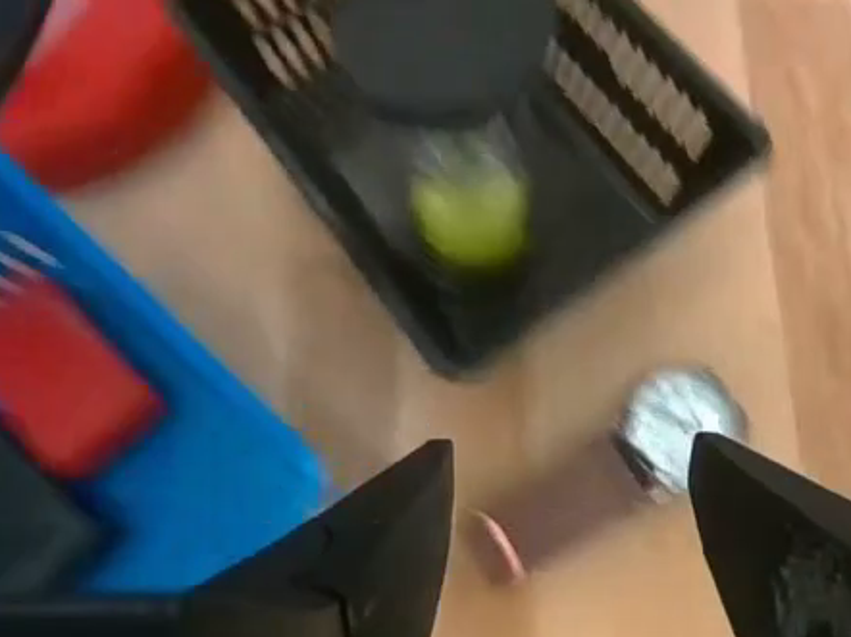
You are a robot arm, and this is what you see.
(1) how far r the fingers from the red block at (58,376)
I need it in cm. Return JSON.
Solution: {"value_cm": 17.3}
